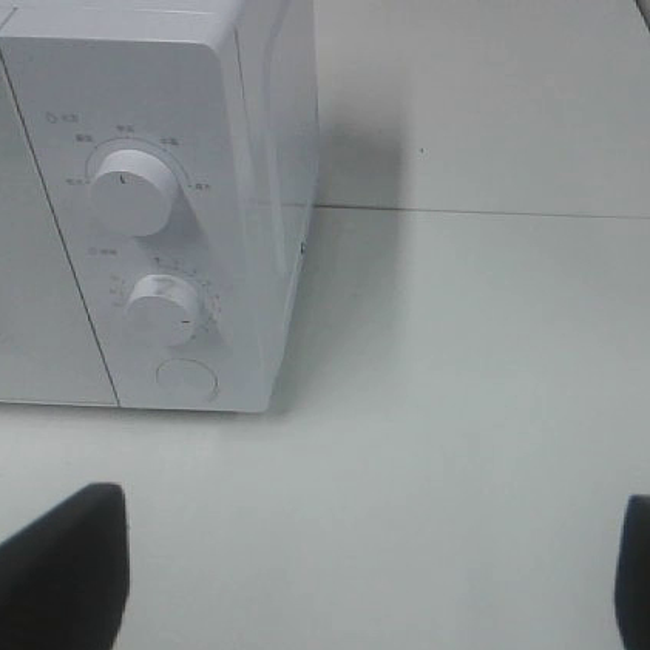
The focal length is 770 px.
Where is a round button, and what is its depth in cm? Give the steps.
Position in the image: (132, 189)
Opposite edges: (115, 231), (152, 157)
Apparent size = sqrt((152 - 115)**2 + (231 - 157)**2) = 83 px
Actual size ~ 4.0 cm
Distance = focal length * actual size / apparent size = 770 * 4.0 / 83 = 37.1 cm
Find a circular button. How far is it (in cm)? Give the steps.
Position in the image: (187, 382)
Opposite edges: (158, 380), (215, 380)
Apparent size = 215 - 158 = 57 px
Actual size ~ 3.4 cm
Distance = focal length * actual size / apparent size = 770 * 3.4 / 57 = 45.9 cm
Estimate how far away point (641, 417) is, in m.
0.494
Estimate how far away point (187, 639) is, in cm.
38.7
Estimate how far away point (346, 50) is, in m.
0.849
